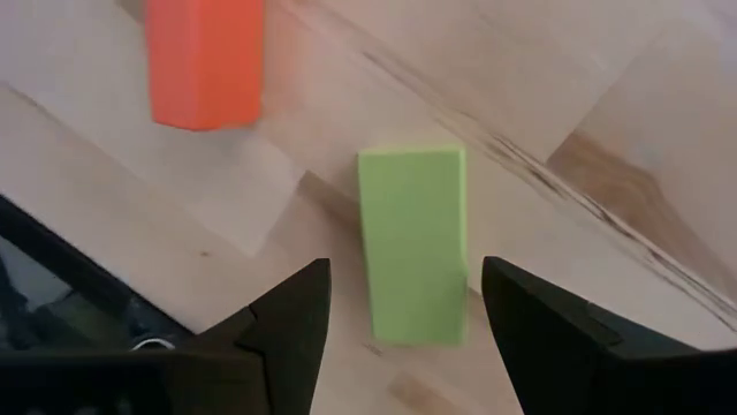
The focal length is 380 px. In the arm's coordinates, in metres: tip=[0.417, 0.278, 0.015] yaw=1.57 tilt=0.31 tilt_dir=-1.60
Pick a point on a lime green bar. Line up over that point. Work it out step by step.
Lime green bar: at (410, 178)
Where the gripper would land: (412, 271)
Error right in the image: about -0.002 m
Error up in the image: about 0.028 m
Image right, in the arm's axes = (cos(yaw), sin(yaw)) = (cos(1.57), sin(1.57)) = (0.001, 1.000)
Image up, in the arm's axes = (-sin(yaw), cos(yaw)) = (-1.000, 0.001)
Move = error right * image right + error up * image up = -0.002 * (0.001, 1.000) + 0.028 * (-1.000, 0.001) = (-0.028, -0.002) m
Goal = tip + move = (0.417, 0.278) + (-0.028, -0.002) = (0.389, 0.276) m
Length of the move = sqrt((-0.028)^2 + (-0.002)^2) = 0.028 m
Lined up already (within 0.02 m)? 0.028 >= 0.02, so no
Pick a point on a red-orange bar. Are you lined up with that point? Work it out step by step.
Red-orange bar: at (203, 32)
Where the gripper would land: (412, 271)
Error right in the image: about -0.051 m
Error up in the image: about 0.064 m
Image right, in the arm's axes = (cos(yaw), sin(yaw)) = (cos(1.57), sin(1.57)) = (0.001, 1.000)
Image up, in the arm's axes = (-sin(yaw), cos(yaw)) = (-1.000, 0.001)
Move = error right * image right + error up * image up = -0.051 * (0.001, 1.000) + 0.064 * (-1.000, 0.001) = (-0.064, -0.051) m
Goal = tip + move = (0.417, 0.278) + (-0.064, -0.051) = (0.353, 0.227) m
Length of the move = sqrt((-0.064)^2 + (-0.051)^2) = 0.082 m
Lined up (within 0.02 m)? 0.082 >= 0.02, so no
